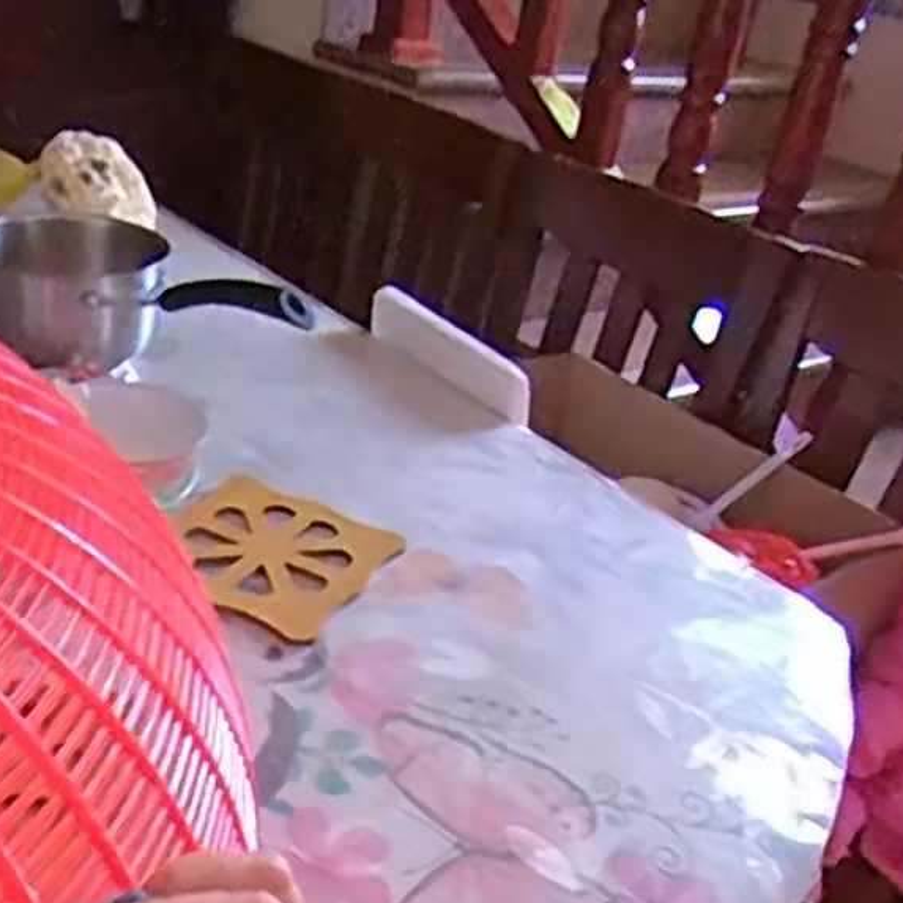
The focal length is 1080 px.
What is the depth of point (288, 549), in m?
0.688
